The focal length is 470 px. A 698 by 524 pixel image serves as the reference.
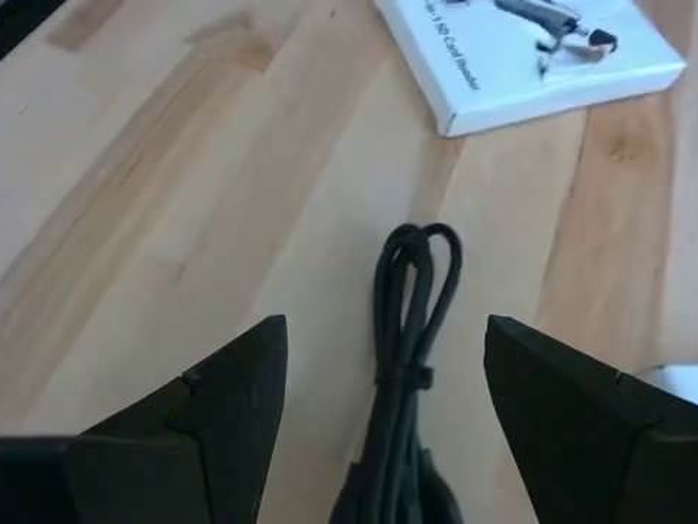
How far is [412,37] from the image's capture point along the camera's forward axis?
202mm

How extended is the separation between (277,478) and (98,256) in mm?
93

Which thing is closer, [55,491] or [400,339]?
[55,491]

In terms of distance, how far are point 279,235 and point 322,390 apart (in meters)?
0.056

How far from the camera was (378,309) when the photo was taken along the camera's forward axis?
0.511 ft

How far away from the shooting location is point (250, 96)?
19.6cm

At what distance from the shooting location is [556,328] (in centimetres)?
16.3

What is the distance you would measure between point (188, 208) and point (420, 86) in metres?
0.109

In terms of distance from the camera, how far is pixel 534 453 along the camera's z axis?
0.275 ft

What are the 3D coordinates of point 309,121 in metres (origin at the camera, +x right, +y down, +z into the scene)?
(-0.016, -0.057, 0.193)

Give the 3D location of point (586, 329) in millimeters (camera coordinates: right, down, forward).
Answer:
(82, 23, 163)

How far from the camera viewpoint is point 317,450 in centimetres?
13.9

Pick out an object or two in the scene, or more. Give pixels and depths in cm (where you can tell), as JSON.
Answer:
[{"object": "black coiled cable", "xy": [410, 312]}, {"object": "white packet", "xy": [528, 51], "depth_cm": 20.1}]

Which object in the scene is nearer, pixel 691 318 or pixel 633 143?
pixel 691 318

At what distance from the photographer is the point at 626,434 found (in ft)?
0.195

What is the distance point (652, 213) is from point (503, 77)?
80 mm

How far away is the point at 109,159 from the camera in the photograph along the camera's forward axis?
17.6 centimetres

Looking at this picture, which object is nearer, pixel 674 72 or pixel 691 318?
pixel 691 318
